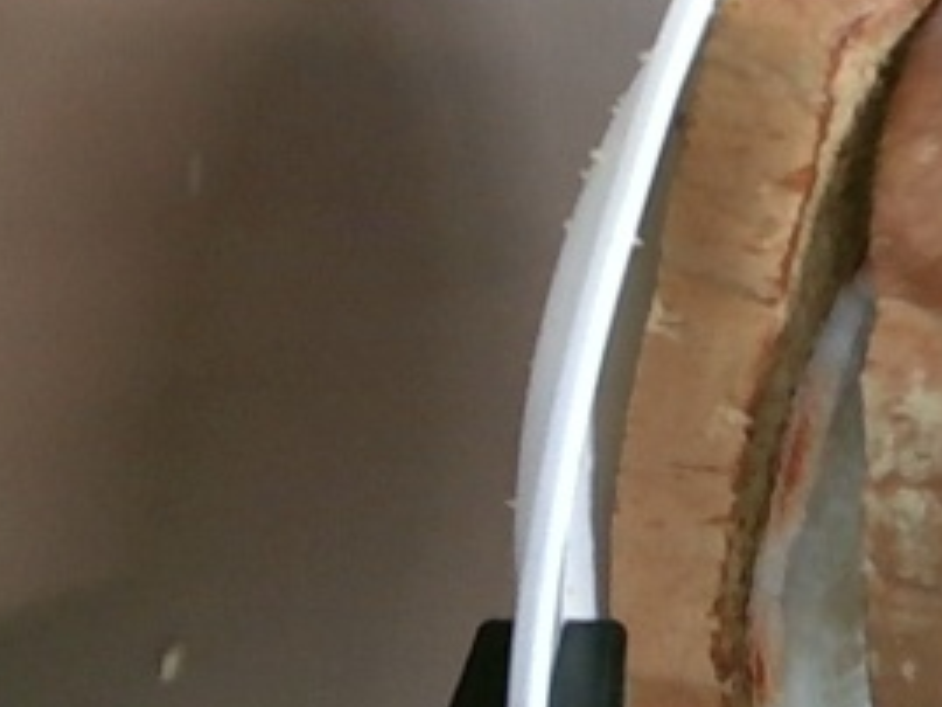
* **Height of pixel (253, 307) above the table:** 0.0 cm.
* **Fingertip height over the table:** 6.8 cm.
